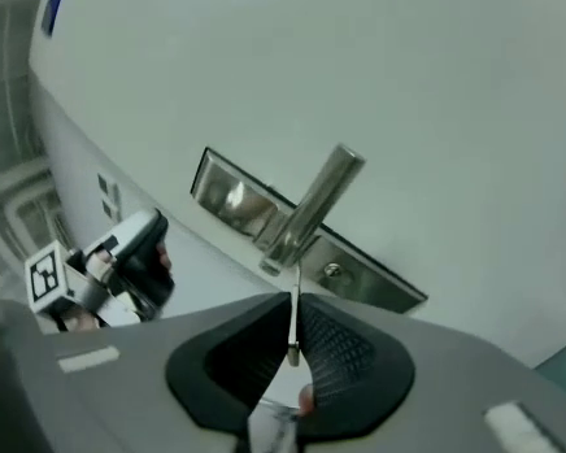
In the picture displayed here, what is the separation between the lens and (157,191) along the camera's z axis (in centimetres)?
25.6

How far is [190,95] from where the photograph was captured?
0.556ft

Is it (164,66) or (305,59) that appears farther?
(164,66)

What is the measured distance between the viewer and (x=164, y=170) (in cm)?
23.2

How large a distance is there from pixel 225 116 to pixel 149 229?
174 millimetres

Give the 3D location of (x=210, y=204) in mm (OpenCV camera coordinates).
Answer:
(-89, -26, 233)

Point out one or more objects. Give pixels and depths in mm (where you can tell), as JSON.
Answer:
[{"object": "lock plate", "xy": [235, 196], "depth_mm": 216}, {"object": "thin key", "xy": [295, 318]}, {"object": "handle", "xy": [313, 209]}]

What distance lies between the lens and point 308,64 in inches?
5.17

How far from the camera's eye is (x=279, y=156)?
0.185 meters

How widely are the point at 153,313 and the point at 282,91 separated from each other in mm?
313

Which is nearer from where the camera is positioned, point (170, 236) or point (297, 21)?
point (297, 21)

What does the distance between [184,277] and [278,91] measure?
55.7cm

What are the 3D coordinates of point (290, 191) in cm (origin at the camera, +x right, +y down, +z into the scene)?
(0.7, -3.7, 20.3)

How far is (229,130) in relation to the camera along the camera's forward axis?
0.182 meters

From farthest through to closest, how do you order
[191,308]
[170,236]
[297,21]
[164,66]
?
1. [191,308]
2. [170,236]
3. [164,66]
4. [297,21]

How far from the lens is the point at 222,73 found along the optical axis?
0.493 ft

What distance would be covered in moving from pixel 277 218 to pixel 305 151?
0.261ft

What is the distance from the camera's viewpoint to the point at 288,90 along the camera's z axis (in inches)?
5.81
